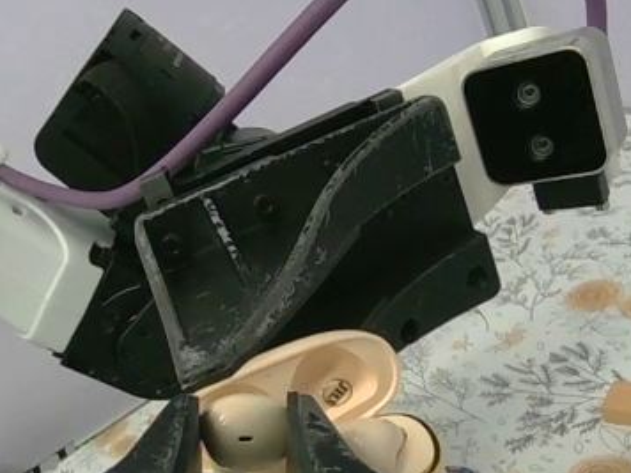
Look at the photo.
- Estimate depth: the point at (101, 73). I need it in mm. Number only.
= 286
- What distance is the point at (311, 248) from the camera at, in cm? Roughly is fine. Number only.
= 20
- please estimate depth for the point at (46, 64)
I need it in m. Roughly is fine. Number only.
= 0.69
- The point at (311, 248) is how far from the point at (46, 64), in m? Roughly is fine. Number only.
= 0.57
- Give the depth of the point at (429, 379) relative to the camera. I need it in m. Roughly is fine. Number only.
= 0.57
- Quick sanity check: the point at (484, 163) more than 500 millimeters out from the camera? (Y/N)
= N
